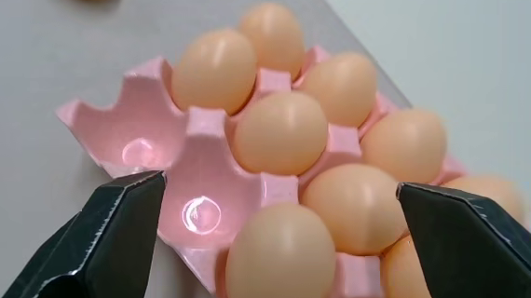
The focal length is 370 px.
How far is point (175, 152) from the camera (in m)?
0.165
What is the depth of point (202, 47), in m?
0.172
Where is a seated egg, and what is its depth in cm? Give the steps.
Location: (279, 265)
Endpoints: (231, 246), (331, 286)
Size in pixels = √((331 − 231)² + (286 − 246)²) = 108 px
Real size ≈ 3.7 cm
Depth = focal length × real size ÷ size in pixels = 370 × 3.7 ÷ 108 = 12.7 cm
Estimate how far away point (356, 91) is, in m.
0.183
